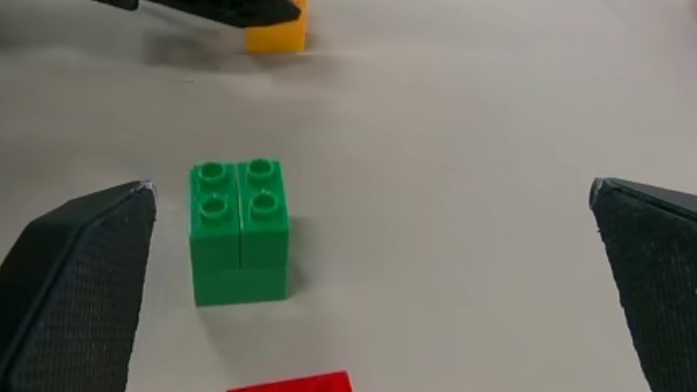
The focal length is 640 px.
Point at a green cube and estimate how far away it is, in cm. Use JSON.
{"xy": [213, 179], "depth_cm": 20.1}
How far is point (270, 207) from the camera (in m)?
0.199
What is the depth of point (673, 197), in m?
0.085
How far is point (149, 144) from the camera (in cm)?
26.4
